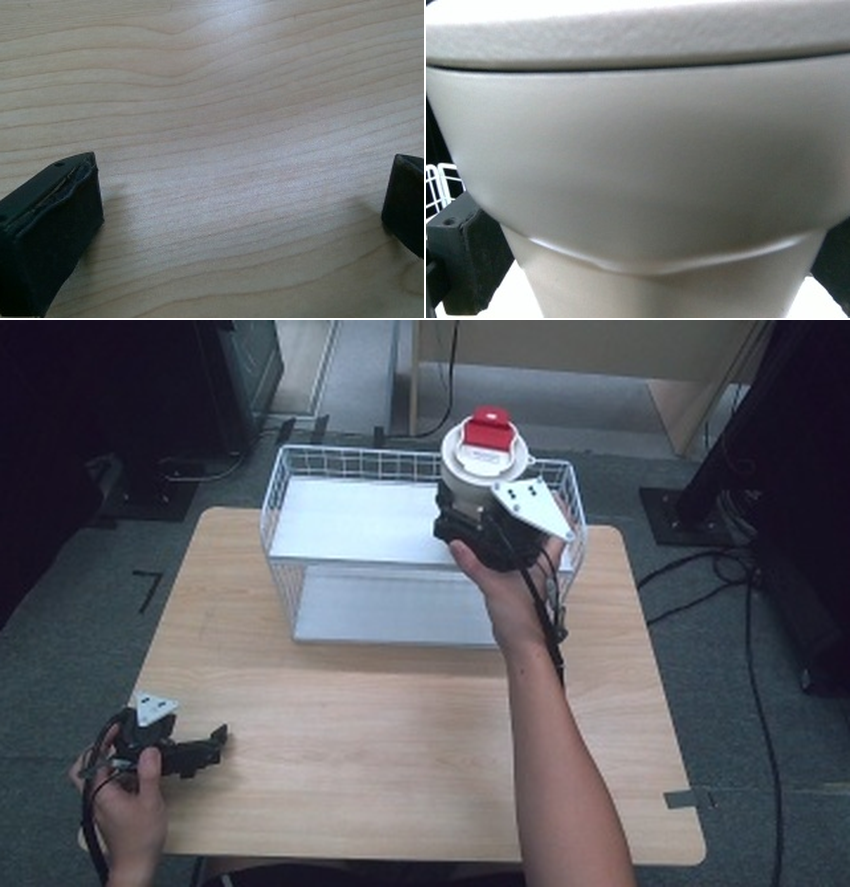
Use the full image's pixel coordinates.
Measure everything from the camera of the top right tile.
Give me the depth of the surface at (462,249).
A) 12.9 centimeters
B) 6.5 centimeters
B) 6.5 centimeters
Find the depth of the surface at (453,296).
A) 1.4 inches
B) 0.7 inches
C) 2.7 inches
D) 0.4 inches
C) 2.7 inches
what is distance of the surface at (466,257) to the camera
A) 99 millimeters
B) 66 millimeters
B) 66 millimeters
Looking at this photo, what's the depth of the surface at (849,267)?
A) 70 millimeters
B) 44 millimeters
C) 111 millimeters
A) 70 millimeters
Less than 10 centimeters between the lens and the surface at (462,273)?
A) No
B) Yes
B) Yes
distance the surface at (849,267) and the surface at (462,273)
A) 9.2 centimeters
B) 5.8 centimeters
A) 9.2 centimeters
